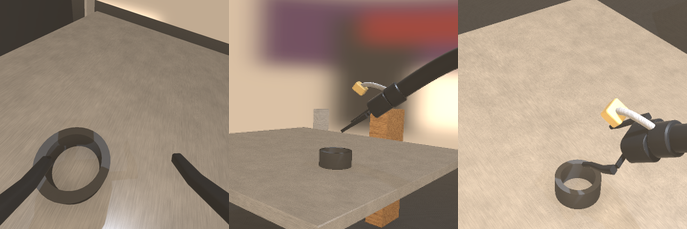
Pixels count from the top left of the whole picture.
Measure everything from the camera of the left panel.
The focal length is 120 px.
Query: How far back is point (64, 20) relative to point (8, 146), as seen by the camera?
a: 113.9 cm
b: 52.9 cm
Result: b: 52.9 cm
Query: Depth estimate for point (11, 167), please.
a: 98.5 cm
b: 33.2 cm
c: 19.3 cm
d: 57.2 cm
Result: c: 19.3 cm
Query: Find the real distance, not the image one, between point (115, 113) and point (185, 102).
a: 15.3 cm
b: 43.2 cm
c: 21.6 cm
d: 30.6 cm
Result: c: 21.6 cm
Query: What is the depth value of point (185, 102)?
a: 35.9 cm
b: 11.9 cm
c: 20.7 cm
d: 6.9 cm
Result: a: 35.9 cm
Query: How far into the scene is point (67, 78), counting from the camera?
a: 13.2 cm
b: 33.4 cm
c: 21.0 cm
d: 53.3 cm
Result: b: 33.4 cm
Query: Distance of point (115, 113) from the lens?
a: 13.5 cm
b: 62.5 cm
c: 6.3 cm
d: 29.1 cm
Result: d: 29.1 cm
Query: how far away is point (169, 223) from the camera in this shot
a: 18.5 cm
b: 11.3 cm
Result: a: 18.5 cm
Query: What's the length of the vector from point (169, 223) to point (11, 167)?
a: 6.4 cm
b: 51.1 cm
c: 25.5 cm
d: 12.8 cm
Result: c: 25.5 cm
